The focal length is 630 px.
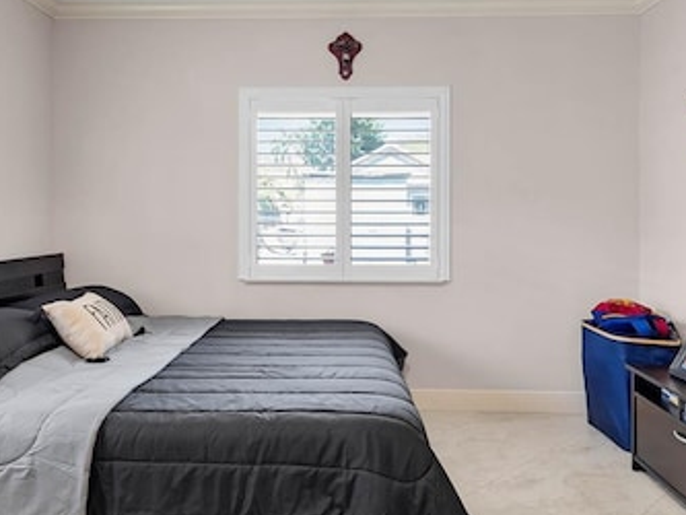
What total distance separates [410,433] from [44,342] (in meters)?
1.75

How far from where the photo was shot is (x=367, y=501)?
6.78ft

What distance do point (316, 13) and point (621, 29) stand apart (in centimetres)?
198

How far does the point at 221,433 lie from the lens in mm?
2133

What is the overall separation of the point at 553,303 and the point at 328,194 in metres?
1.63

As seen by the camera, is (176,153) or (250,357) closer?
(250,357)

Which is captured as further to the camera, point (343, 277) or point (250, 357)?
point (343, 277)

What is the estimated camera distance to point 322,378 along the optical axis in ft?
8.69

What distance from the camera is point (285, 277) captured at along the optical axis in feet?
13.7

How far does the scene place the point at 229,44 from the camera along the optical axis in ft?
13.4

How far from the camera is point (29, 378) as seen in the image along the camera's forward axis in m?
2.51

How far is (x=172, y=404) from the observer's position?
2247mm

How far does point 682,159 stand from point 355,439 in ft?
8.85

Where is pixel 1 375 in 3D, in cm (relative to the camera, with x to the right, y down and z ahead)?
(-133, 46, 245)

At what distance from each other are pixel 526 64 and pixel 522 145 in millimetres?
523

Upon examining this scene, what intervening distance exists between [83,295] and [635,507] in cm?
290

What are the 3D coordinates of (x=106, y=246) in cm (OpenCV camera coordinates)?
(-159, -8, 418)

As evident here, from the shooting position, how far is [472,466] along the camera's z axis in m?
3.37

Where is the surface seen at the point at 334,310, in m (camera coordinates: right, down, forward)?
(-0.06, 0.34, 4.22)

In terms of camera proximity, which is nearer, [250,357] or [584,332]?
[250,357]

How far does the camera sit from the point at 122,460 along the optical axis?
2.10 m
